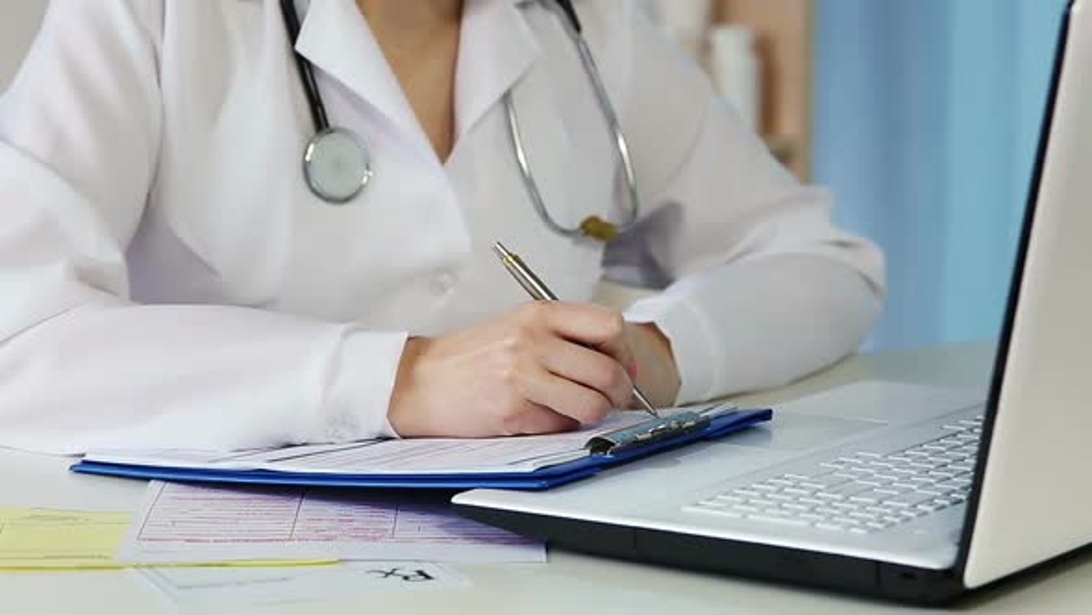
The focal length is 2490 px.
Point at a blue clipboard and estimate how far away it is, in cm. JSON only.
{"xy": [543, 476], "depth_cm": 98.0}
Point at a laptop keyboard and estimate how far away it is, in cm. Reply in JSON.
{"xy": [863, 488], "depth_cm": 96.5}
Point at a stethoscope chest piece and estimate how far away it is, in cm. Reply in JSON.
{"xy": [337, 165], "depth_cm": 134.6}
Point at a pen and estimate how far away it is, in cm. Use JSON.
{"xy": [546, 297], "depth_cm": 117.9}
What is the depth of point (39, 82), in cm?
126.3
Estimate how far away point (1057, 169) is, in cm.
82.9
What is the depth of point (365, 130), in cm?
136.4
